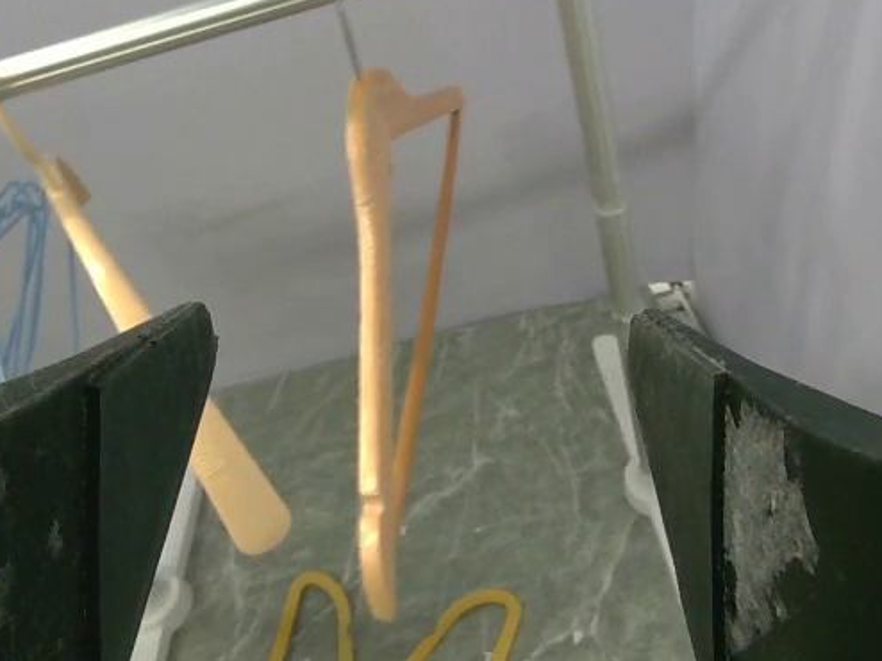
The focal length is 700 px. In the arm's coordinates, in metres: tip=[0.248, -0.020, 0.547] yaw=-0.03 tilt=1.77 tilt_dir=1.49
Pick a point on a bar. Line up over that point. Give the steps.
Bar: pixel (109, 49)
Where the gripper would land: below the image
Error right in the image: about -0.175 m
Error up in the image: about 0.230 m
Image right, in the arm's axes = (cos(yaw), sin(yaw)) = (cos(-0.03), sin(-0.03)) = (1.000, -0.030)
Image up, in the arm's axes = (-sin(yaw), cos(yaw)) = (0.030, 1.000)
Move = error right * image right + error up * image up = -0.175 * (1.000, -0.030) + 0.230 * (0.030, 1.000) = (-0.168, 0.235) m
Target = tip + move = (0.248, -0.020) + (-0.168, 0.235) = (0.080, 0.215) m
Distance to move = sqrt((-0.168)^2 + 0.235^2) = 0.289 m
Lined up already (within 0.02 m)? 0.289 >= 0.02, so no
